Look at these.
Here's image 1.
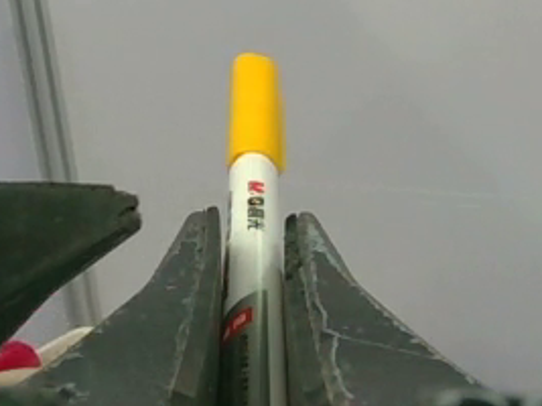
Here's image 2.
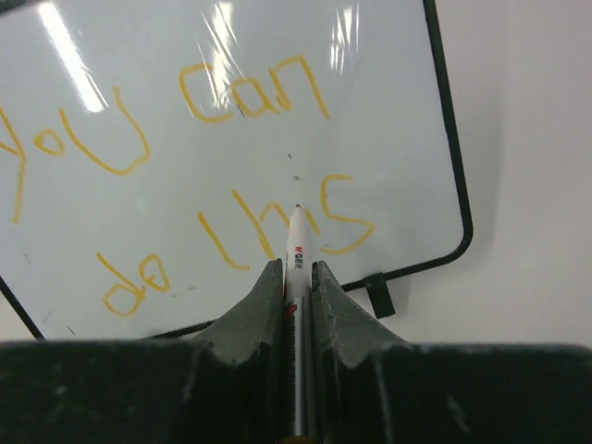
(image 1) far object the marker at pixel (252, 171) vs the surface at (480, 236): the surface at (480, 236)
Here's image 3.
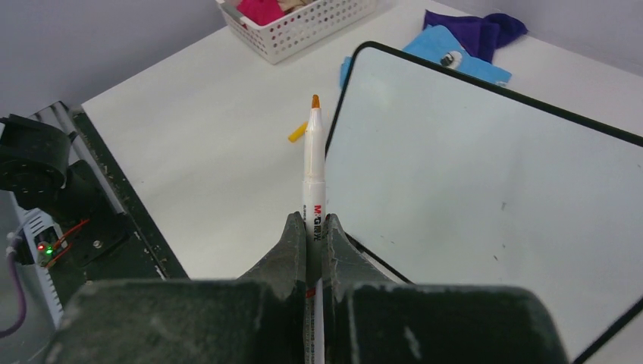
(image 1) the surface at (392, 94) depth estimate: 79.2 centimeters
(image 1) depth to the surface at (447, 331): 84.3 centimeters
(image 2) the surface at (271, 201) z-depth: 23.3 centimeters
